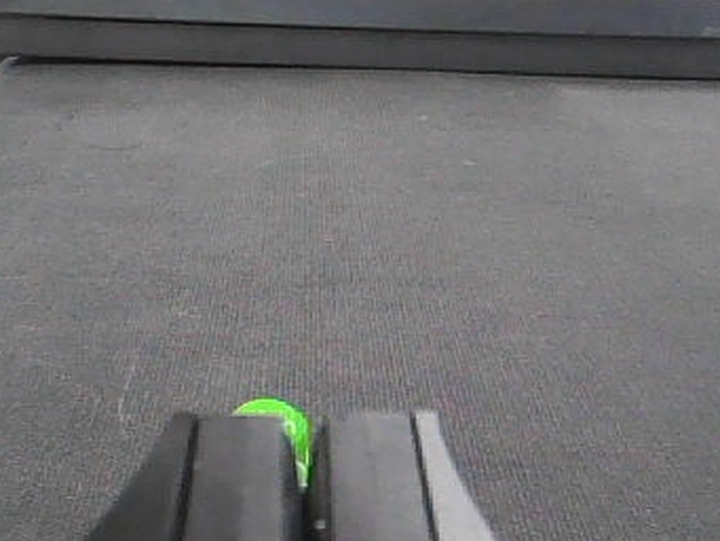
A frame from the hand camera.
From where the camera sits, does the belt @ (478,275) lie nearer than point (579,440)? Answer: no
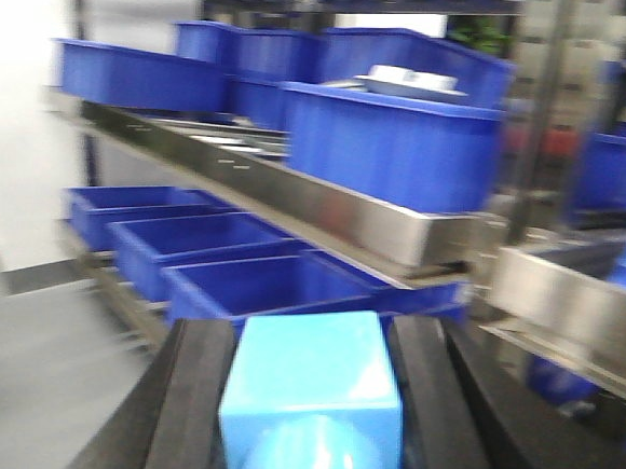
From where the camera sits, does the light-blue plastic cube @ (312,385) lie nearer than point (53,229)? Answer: yes
